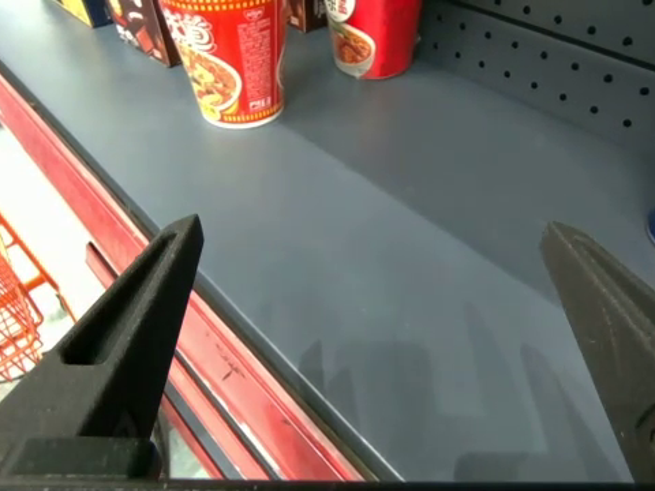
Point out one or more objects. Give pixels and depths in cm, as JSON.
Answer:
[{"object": "shelf", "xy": [427, 273], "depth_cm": 24.9}, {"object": "cup", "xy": [229, 62], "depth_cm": 31.9}]

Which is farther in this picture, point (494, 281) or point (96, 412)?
point (494, 281)

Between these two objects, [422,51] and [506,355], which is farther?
[422,51]

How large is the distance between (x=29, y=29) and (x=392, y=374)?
0.51 metres

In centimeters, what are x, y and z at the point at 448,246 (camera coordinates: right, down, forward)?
(7.1, 0.0, 26.0)

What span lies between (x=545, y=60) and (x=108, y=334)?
1.250 feet

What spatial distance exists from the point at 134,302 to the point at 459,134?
0.30 m

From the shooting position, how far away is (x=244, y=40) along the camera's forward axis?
312 millimetres

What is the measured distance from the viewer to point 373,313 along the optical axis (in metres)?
0.24

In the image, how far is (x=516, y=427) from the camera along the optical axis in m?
0.19

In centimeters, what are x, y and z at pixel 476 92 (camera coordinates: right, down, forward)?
(12.9, -13.3, 37.9)

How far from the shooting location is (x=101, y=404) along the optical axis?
7.0cm

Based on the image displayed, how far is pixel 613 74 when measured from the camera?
1.041ft

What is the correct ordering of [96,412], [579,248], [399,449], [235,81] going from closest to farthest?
[96,412], [579,248], [399,449], [235,81]

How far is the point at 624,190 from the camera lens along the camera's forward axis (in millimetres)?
296

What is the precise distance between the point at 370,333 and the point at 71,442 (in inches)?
6.98

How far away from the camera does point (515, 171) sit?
30.5 cm

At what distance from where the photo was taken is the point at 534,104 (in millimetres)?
371
